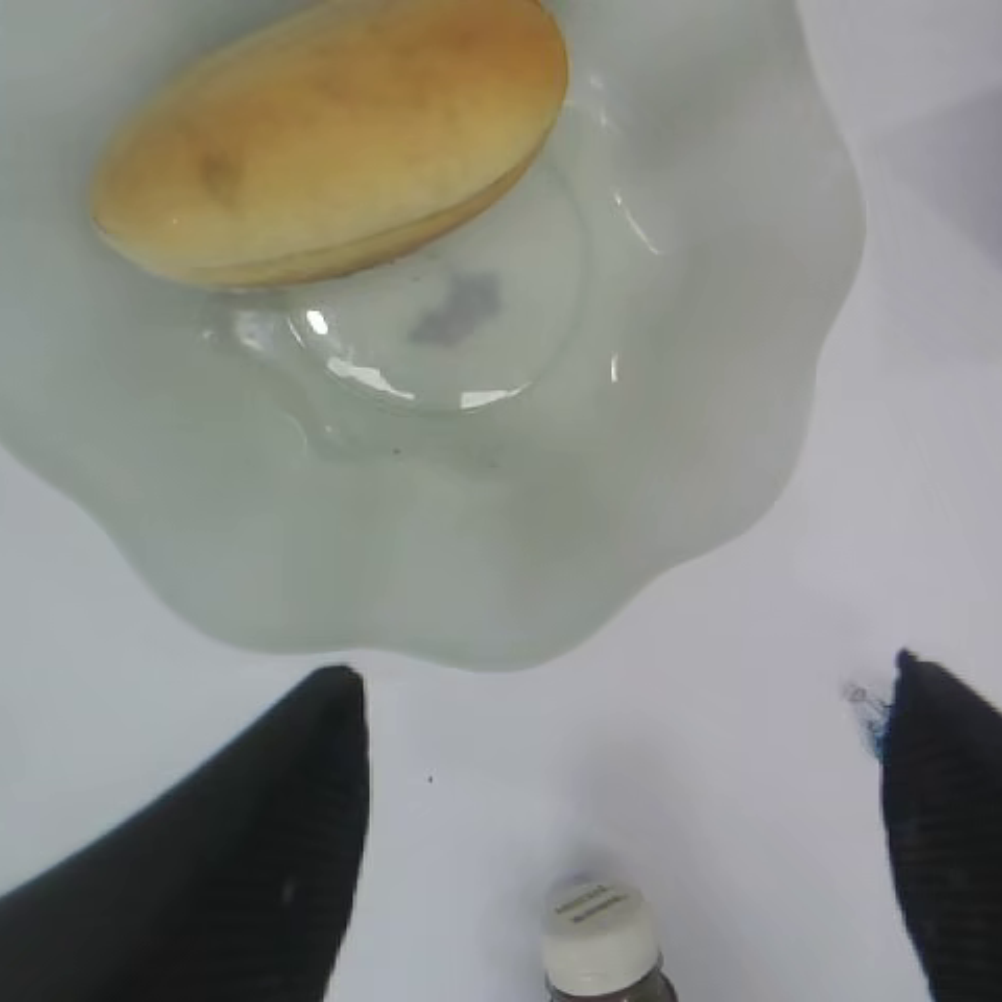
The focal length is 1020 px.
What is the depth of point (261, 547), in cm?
26.5
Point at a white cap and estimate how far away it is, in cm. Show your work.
Pixel: (600, 940)
Endpoints: (544, 949), (654, 927)
Apparent size = sqrt((654 - 544)^2 + (949 - 927)^2) = 112 px
Physical size: about 3.1 cm
Distance from the camera = focal length * physical size / apparent size = 1020 * 3.1 / 112 = 28.2 cm
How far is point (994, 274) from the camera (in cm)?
33.2
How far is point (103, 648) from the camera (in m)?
0.293
